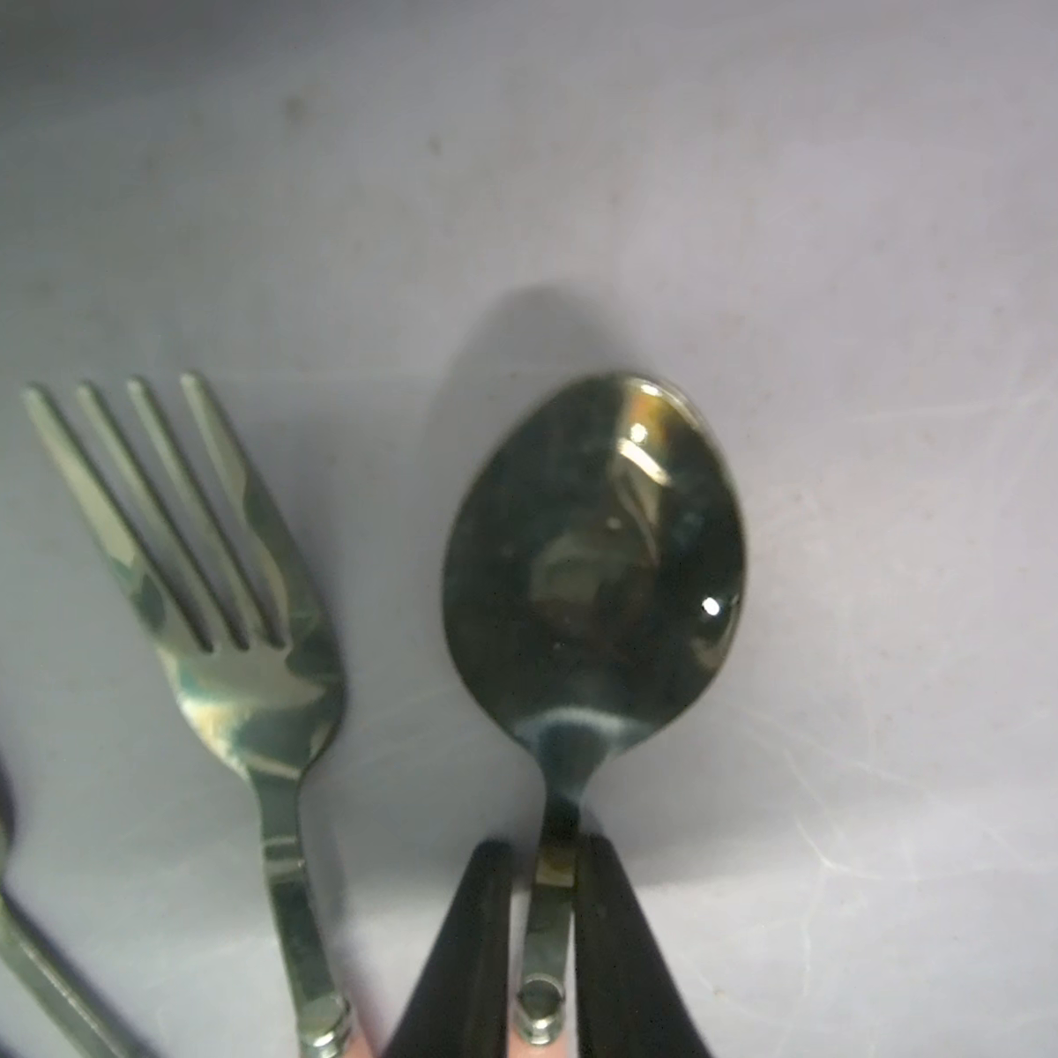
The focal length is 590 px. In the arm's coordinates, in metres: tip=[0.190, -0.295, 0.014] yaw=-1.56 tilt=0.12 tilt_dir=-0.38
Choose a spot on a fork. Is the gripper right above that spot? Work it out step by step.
Fork: pixel (257, 701)
Spot straight below the gripper: (540, 860)
Offset right in the image ~ -0.040 m
Offset up in the image ~ 0.029 m
Image right, in the arm's axes = (cos(yaw), sin(yaw)) = (cos(-1.56), sin(-1.56)) = (0.011, -1.000)
Image up, in the arm's axes = (-sin(yaw), cos(yaw)) = (1.000, 0.011)
Move = offset right * image right + offset up * image up = -0.040 * (0.011, -1.000) + 0.029 * (1.000, 0.011) = (0.029, 0.040) m
Target = tip + move = (0.190, -0.295) + (0.029, 0.040) = (0.219, -0.255) m
Length of the move = sqrt(0.029**2 + 0.040**2) = 0.049 m
Lined up (within 0.02 m)? 0.049 >= 0.02, so no
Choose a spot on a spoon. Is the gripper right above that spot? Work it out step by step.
Spoon: pixel (592, 559)
Spot straight below the gripper: (540, 860)
Offset right in the image ~ 0.007 m
Offset up in the image ~ 0.051 m
Image right, in the arm's axes = (cos(yaw), sin(yaw)) = (cos(-1.56), sin(-1.56)) = (0.011, -1.000)
Image up, in the arm's axes = (-sin(yaw), cos(yaw)) = (1.000, 0.011)
Move = offset right * image right + offset up * image up = 0.007 * (0.011, -1.000) + 0.051 * (1.000, 0.011) = (0.051, -0.006) m
Target = tip + move = (0.190, -0.295) + (0.051, -0.006) = (0.241, -0.301) m
Length of the move = sqrt(0.051**2 + (-0.006)**2) = 0.051 m
Lined up (within 0.02 m)? 0.051 >= 0.02, so no
